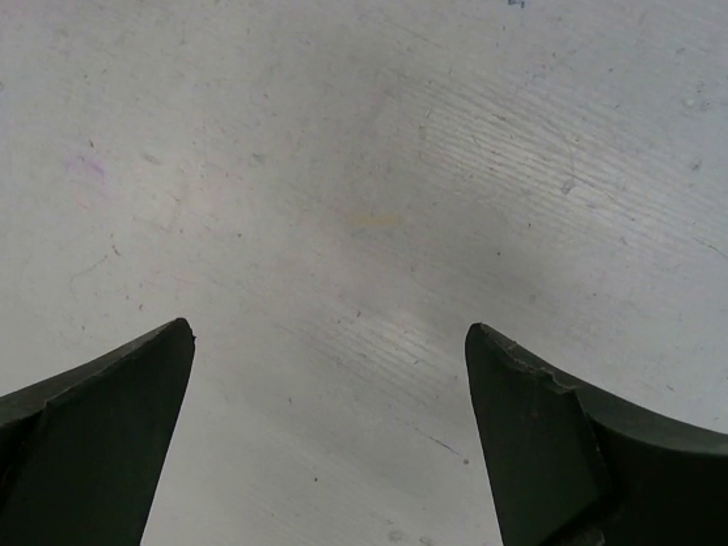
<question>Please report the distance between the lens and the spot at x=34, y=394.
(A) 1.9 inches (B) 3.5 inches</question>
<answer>B</answer>
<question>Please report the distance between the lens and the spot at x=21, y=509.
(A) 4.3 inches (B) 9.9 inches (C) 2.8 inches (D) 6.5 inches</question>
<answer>C</answer>
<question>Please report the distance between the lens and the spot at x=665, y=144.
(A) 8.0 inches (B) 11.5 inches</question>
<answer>A</answer>
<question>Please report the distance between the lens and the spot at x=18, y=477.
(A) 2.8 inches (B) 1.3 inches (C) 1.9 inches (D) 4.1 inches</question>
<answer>A</answer>
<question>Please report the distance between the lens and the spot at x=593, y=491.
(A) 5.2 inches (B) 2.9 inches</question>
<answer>B</answer>
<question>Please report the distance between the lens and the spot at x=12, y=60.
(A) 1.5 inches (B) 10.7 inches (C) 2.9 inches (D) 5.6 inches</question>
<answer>B</answer>
